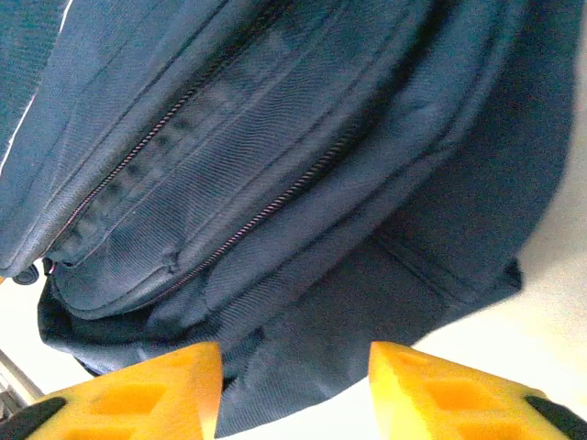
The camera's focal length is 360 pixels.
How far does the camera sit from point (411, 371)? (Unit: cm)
It's roughly 7.3cm from the lens.
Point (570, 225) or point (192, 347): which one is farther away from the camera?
It's point (570, 225).
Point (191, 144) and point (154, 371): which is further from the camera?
The farther one is point (191, 144).
